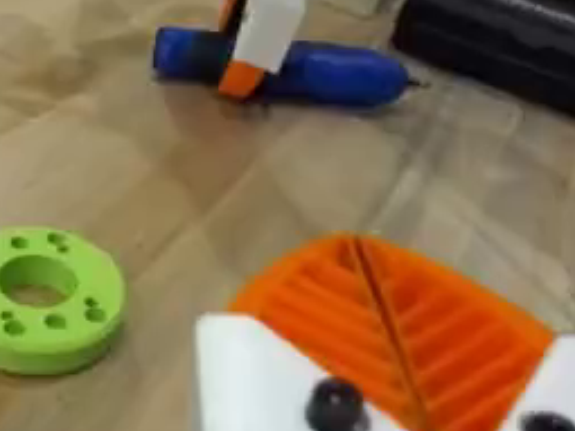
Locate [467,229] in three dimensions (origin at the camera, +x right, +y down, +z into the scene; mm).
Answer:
(113, 9, 552)

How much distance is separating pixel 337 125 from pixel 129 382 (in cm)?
31.1

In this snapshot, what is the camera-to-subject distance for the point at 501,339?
116mm

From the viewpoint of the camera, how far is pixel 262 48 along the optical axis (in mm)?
564

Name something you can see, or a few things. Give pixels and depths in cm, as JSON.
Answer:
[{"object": "disc", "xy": [34, 298], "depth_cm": 38.2}]

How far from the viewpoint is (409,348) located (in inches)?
4.53

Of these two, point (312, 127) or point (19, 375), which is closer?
point (19, 375)

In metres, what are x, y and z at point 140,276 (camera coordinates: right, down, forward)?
(-0.076, 0.032, 0.420)

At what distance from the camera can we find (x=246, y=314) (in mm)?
112

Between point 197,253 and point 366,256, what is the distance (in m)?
0.322

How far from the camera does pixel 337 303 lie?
12.0 cm

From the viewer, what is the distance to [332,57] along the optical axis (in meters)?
0.618

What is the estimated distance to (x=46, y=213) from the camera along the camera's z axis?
0.437m

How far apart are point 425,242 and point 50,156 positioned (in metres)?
0.235

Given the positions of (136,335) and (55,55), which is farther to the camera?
(55,55)

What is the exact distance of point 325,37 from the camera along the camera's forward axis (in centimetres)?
75.9

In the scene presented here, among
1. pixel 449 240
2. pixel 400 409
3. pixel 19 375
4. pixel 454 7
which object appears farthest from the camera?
pixel 454 7

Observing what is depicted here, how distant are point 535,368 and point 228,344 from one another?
0.038 m
